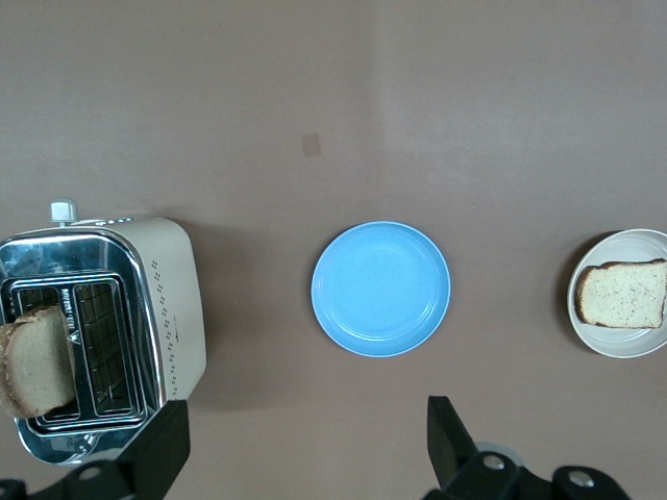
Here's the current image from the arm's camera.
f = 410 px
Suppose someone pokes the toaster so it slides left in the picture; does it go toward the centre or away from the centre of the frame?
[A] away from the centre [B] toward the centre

A

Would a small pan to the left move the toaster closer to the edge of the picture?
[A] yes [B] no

B

